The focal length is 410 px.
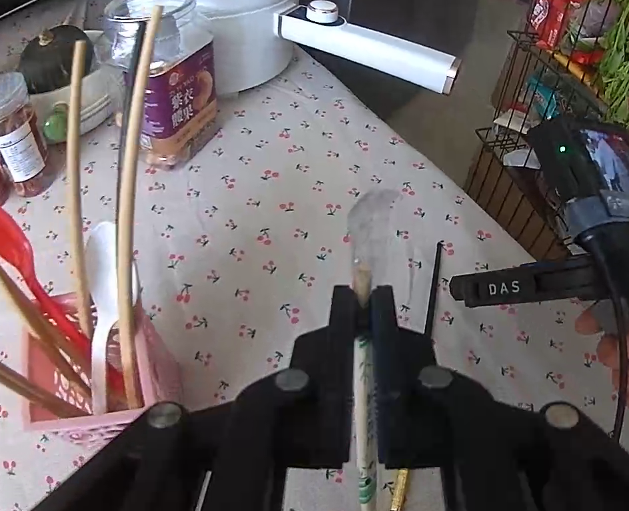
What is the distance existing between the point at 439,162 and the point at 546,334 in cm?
65.2

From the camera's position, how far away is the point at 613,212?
151 millimetres

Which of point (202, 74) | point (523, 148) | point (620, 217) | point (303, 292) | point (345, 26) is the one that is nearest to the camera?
point (620, 217)

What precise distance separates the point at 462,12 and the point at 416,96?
0.298 m

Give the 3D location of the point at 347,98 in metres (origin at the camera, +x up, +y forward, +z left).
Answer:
(0.194, 0.481, -0.039)

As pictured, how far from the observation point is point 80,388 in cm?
20.5

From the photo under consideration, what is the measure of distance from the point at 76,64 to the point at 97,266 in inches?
3.73

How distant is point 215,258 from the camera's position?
33.8 centimetres

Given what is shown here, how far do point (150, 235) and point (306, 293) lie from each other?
14.8cm

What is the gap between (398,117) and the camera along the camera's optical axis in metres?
0.958

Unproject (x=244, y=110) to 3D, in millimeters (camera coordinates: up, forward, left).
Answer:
(166, 454, 84)

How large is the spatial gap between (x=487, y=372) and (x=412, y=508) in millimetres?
117

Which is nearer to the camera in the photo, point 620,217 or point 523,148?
point 620,217

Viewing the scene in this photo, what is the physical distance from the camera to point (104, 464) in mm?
63

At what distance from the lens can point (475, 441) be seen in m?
0.064

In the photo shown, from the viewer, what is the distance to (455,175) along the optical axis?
856mm

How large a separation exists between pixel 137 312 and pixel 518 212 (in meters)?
0.559

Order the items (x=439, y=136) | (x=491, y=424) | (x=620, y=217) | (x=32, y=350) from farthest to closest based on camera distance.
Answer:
(x=439, y=136) > (x=32, y=350) > (x=620, y=217) > (x=491, y=424)

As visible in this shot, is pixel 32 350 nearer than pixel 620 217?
No

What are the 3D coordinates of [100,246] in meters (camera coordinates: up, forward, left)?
(0.001, 0.178, 0.102)

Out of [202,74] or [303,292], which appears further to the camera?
[202,74]

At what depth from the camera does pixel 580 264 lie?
0.541ft

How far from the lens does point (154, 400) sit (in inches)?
6.69
